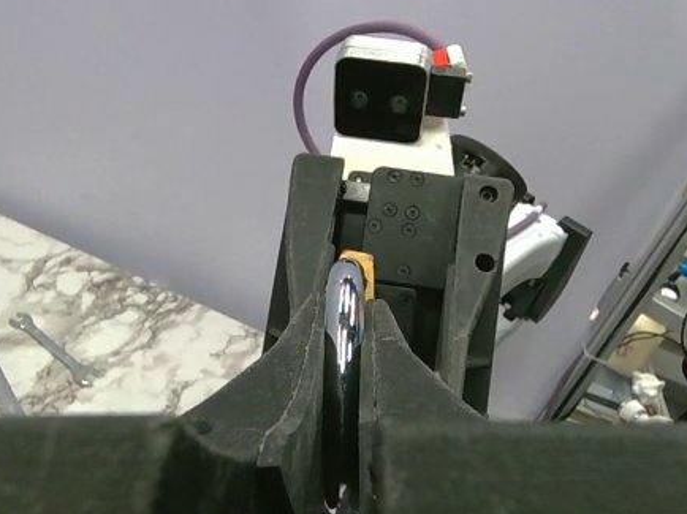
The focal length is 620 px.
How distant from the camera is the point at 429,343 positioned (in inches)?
10.23

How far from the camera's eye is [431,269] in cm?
26.2

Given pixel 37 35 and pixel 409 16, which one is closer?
pixel 409 16

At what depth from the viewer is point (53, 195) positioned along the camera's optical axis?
98.6cm

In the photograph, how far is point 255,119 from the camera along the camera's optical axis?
84.4 cm

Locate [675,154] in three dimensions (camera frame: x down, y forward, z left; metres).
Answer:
(-0.126, 0.733, -0.407)

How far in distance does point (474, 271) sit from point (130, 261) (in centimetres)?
86.5

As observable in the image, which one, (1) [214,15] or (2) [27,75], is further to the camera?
(2) [27,75]

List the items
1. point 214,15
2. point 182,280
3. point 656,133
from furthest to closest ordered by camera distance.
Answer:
1. point 182,280
2. point 214,15
3. point 656,133

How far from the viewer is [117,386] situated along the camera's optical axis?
0.796 m

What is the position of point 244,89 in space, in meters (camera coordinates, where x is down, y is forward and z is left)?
(-0.224, 0.825, 0.131)

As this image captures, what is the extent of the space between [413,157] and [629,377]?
1.062 metres

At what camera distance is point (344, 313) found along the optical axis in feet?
0.436

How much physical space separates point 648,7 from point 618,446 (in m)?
0.765

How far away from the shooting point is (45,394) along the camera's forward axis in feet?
2.464

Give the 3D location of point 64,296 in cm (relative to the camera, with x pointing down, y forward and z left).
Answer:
(5.5, 88.9, 39.1)

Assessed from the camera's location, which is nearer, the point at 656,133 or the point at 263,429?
the point at 263,429

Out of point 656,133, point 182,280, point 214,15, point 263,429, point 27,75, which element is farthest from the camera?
point 182,280

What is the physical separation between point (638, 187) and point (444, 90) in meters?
0.590

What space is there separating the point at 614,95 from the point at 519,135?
120 millimetres

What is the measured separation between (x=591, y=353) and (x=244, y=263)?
0.527m

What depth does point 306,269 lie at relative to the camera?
0.769 ft

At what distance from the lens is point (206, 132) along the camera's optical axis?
870mm
